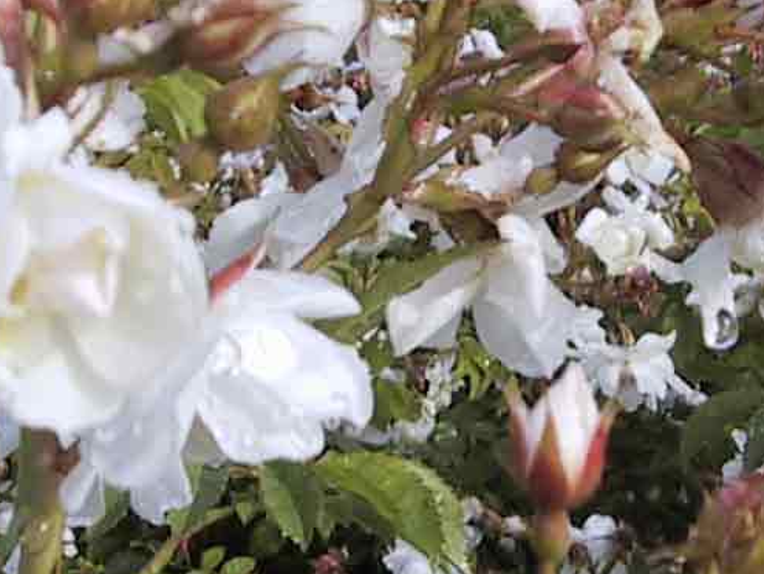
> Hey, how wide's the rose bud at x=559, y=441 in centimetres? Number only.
1.5
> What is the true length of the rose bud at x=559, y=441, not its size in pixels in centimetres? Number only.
2.3
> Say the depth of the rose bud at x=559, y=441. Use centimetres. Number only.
43.3
